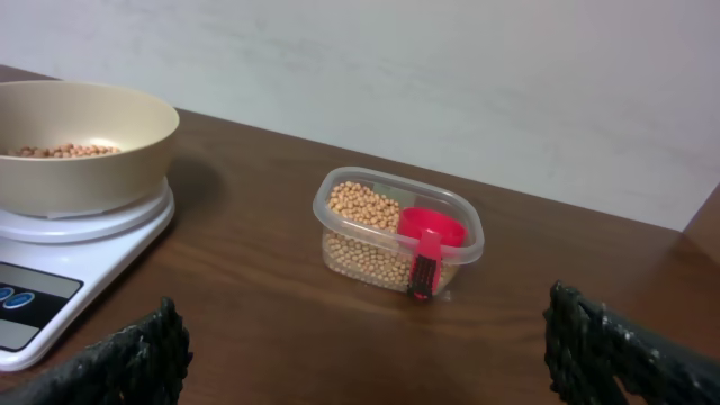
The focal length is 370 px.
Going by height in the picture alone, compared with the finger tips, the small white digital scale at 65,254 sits higher.
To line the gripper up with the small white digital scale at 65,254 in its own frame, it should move 9 in to the left and 3 in down.
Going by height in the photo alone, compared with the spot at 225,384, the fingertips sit higher.
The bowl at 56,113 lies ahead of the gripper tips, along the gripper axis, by 11 in.
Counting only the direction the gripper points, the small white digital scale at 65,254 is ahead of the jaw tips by 6 in.
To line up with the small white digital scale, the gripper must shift left.
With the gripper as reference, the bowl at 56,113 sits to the left.
